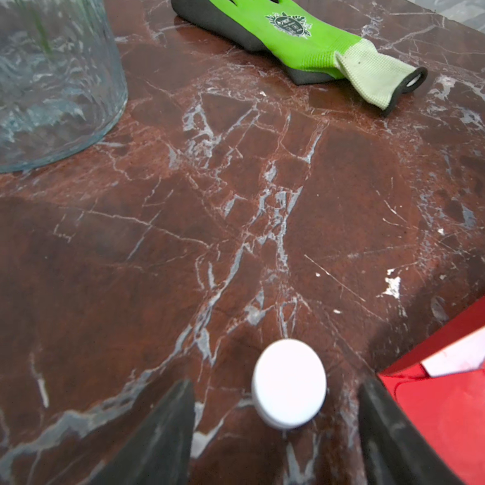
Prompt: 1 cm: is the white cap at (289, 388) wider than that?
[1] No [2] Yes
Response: 2

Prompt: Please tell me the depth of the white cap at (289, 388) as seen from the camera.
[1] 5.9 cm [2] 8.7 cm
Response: 2

